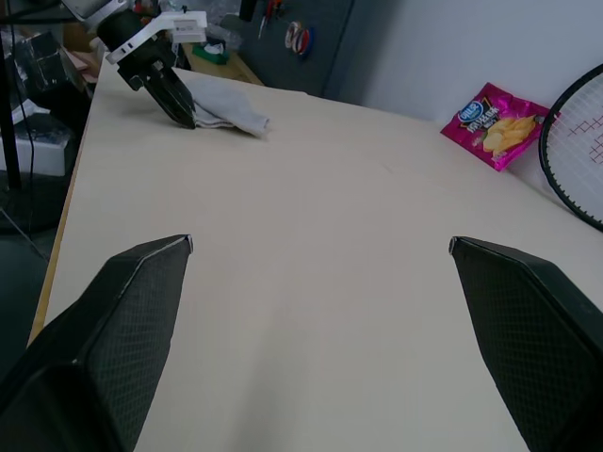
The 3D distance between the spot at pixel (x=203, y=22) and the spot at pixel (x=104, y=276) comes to 40.3 centimeters.
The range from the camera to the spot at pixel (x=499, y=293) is 7.9 centimeters.
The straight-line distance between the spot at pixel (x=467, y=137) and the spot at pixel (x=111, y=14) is 69.6 centimeters.
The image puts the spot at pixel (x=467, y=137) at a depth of 79.8 centimeters.
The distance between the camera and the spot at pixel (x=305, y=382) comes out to 20.3 centimeters.
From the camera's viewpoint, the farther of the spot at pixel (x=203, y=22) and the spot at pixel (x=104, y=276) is the spot at pixel (x=203, y=22).
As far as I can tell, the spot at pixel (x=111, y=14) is 37.0 centimeters from the camera.
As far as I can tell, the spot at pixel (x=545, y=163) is 67.6 centimeters from the camera.
